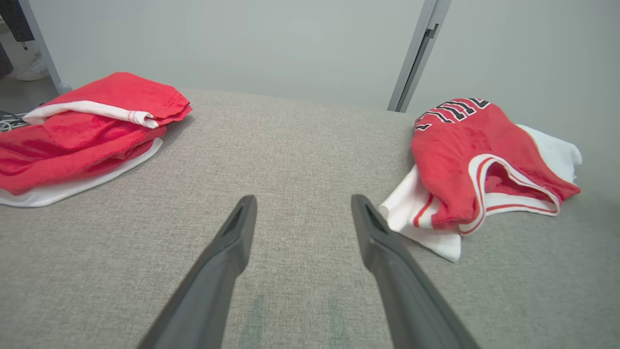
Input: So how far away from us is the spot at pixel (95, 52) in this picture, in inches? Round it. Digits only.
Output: 23
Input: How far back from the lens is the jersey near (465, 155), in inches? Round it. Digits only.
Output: 9
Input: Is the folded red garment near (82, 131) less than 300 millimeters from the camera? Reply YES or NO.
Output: YES.
